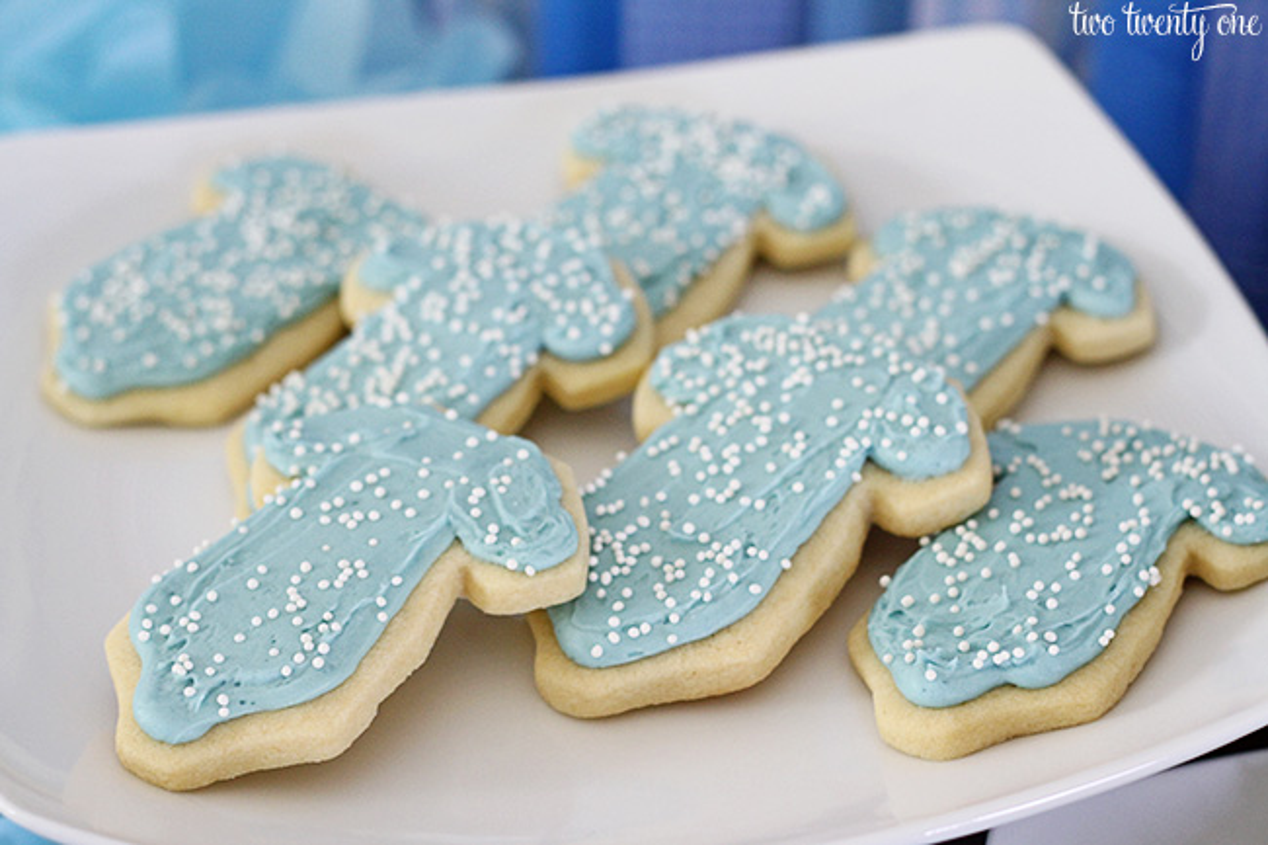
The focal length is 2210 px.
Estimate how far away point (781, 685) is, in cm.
35.9
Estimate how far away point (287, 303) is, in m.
0.419
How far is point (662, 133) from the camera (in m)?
0.457
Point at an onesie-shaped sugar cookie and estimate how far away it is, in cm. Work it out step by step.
Pixel: (336, 592)
Opposite edges: (118, 740), (539, 455)
Span in pixels = sqrt((539 - 118)^2 + (740 - 455)^2) = 508 px
Actual span ≈ 8.0 cm
Distance from the camera = focal length * actual span / span in pixels = 2210 * 8.0 / 508 = 34.8 cm
